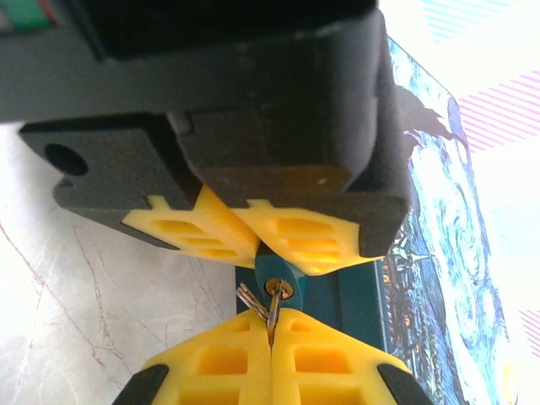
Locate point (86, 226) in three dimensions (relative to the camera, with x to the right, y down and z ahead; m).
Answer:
(-0.063, 0.008, 0.116)

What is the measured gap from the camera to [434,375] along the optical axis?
11.1 cm

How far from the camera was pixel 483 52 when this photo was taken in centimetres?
46.0

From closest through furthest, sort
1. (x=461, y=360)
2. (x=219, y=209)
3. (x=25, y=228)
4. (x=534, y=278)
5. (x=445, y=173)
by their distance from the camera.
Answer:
(x=219, y=209)
(x=25, y=228)
(x=461, y=360)
(x=445, y=173)
(x=534, y=278)

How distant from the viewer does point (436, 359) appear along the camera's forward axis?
11.5 centimetres

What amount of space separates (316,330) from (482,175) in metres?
0.538

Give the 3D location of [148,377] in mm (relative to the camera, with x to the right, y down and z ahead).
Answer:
(-22, 32, 61)

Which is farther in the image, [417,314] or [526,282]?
[526,282]

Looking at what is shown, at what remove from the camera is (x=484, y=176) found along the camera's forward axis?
0.503 metres

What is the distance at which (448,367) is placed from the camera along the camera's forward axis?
0.393 feet

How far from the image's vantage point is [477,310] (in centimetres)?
15.4

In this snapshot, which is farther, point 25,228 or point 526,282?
point 526,282

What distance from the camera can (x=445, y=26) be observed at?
47.7cm

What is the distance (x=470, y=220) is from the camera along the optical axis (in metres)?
0.172

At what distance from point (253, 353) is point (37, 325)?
0.248 feet

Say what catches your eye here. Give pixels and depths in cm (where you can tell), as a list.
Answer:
- key (273, 306): 8.5 cm
- starry-night box (431, 252): 13.0 cm
- padlock (272, 273): 8.7 cm
- ring (251, 299)

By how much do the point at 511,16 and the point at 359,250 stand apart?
0.541 meters

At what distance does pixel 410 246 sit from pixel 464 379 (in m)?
0.059
